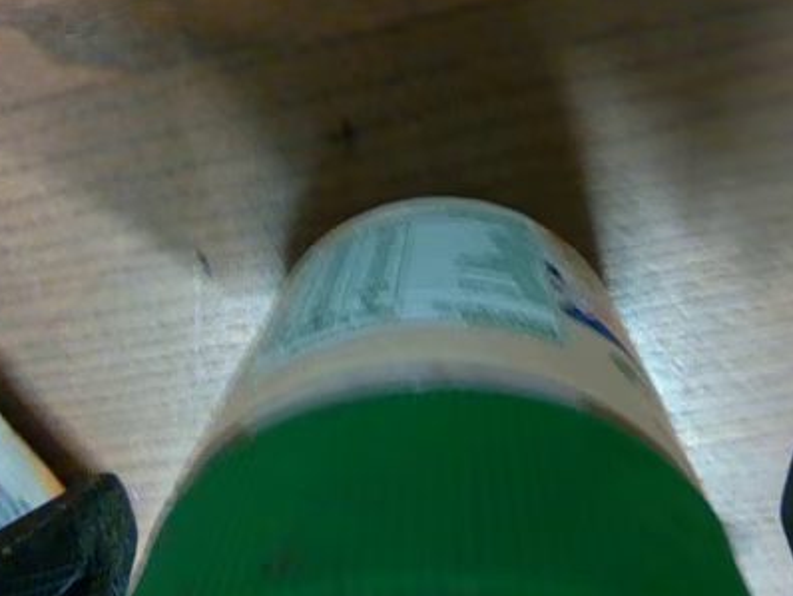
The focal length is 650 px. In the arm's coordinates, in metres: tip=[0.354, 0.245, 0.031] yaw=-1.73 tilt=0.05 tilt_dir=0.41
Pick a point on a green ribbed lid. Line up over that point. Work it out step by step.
Green ribbed lid: pixel (455, 515)
Going straight down, the gripper lands at: (448, 375)
Error right in the image ≈ 0.002 m
Error up in the image ≈ 0.032 m, after correcting for the viewing angle (in raw pixels, the point is below the landing spot)
Image right, in the arm's axes = (cos(yaw), sin(yaw)) = (cos(-1.73), sin(-1.73)) = (-0.159, -0.987)
Image up, in the arm's axes = (-sin(yaw), cos(yaw)) = (0.987, -0.159)
Move = error right · image right + error up · image up = 0.002 · (-0.159, -0.987) + 0.032 · (0.987, -0.159) = (0.031, -0.007) m
Goal = tip + move = (0.354, 0.245) + (0.031, -0.007) = (0.385, 0.238) m
Length of the move = √(0.031² + (-0.007)²) = 0.032 m
Lined up to begin with (within 0.02 m)? 0.032 ≥ 0.02, so no
